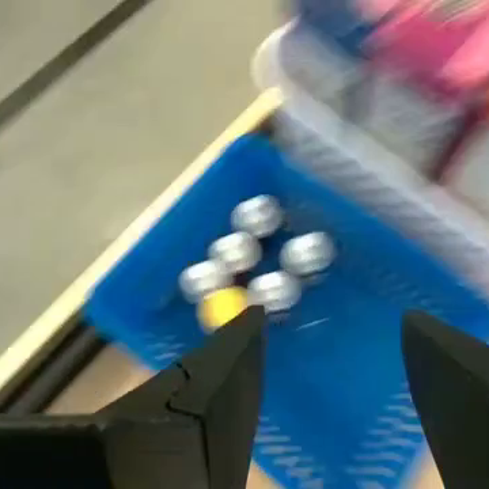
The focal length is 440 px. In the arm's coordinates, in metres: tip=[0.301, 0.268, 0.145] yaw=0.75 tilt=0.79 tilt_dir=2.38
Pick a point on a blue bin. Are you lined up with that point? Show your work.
Blue bin: pixel (340, 435)
Spot straight below the gripper: (332, 391)
Gap right in the picture ≈ 0.004 m
Gap up in the picture ≈ -0.021 m
Picture right, in the arm's axes = (cos(yaw), sin(yaw)) = (cos(0.75), sin(0.75)) = (0.732, 0.682)
Picture up, in the arm's axes = (-sin(yaw), cos(yaw)) = (-0.682, 0.732)
Move = gap right * picture right + gap up * picture up = 0.004 * (0.732, 0.682) + (-0.021) * (-0.682, 0.732) = (0.017, -0.013) m
Target = tip + move = (0.301, 0.268) + (0.017, -0.013) = (0.318, 0.255) m
Length of the move = sqrt(0.017^2 + (-0.013)^2) = 0.021 m
Lined up (within 0.02 m)? 0.021 >= 0.02, so no
